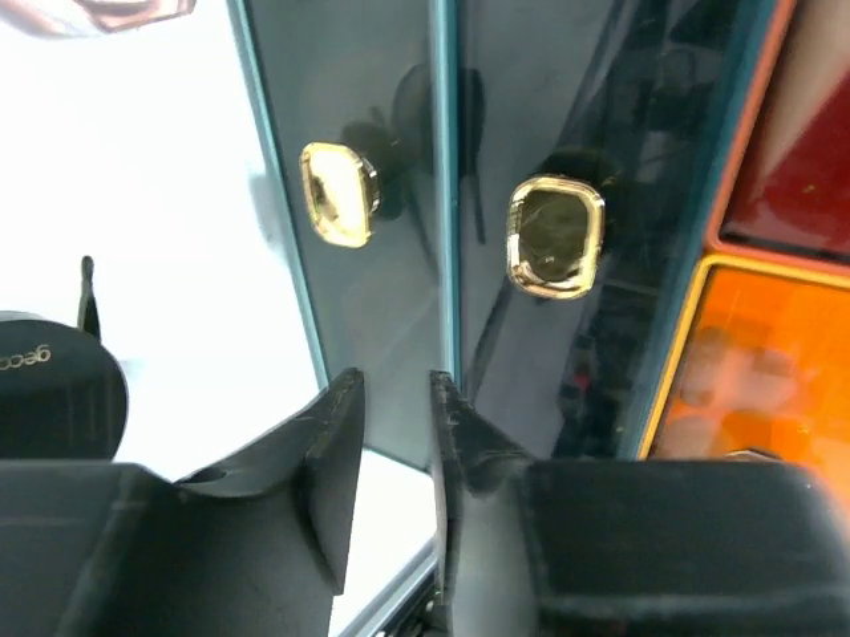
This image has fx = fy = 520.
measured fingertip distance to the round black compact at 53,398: 0.09 m.
